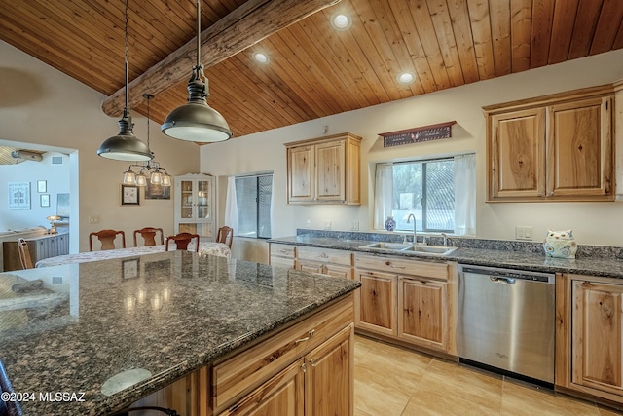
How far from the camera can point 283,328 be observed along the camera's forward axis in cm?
111

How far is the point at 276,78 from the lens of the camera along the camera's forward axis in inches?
135

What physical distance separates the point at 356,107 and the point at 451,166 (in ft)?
4.58

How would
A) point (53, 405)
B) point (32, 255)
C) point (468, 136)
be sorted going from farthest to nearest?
1. point (32, 255)
2. point (468, 136)
3. point (53, 405)

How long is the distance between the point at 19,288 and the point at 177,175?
4.33 m

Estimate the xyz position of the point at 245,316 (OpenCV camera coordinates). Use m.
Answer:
(-0.26, 0.43, 1.10)

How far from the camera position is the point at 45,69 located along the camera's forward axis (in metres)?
4.00

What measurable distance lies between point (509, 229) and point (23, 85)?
634 centimetres

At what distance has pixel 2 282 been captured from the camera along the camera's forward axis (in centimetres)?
162

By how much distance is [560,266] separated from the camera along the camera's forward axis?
6.54 feet

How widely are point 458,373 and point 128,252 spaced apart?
3896mm

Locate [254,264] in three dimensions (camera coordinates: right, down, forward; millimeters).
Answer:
(-421, 418, 2039)

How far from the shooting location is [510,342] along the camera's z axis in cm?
218

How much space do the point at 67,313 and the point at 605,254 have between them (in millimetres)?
3605

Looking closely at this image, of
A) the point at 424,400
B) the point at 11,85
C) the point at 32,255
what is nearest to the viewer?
the point at 424,400

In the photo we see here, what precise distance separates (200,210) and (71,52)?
9.73 ft

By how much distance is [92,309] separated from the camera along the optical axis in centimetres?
117

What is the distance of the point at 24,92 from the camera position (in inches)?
151

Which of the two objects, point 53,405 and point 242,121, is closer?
point 53,405

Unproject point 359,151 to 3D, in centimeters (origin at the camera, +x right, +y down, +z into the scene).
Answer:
(63, -74, 361)

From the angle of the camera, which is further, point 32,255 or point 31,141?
point 32,255

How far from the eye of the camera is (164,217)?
5379mm

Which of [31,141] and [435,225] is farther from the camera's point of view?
[31,141]
